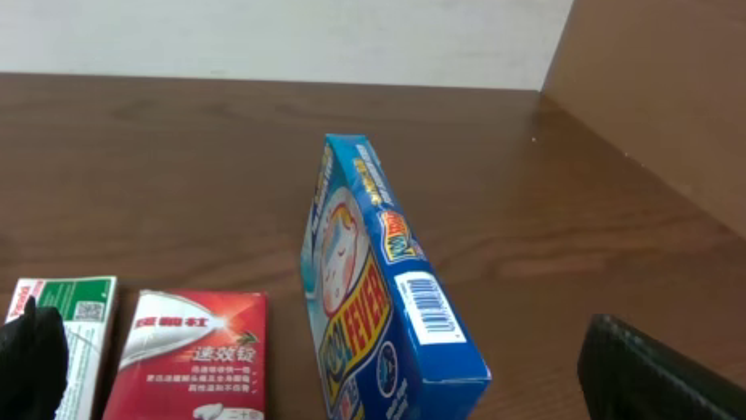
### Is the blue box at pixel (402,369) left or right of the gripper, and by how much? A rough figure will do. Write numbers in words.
twenty-nine millimetres right

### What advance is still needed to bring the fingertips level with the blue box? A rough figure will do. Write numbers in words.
seventy millimetres

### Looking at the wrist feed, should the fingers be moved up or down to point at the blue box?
down

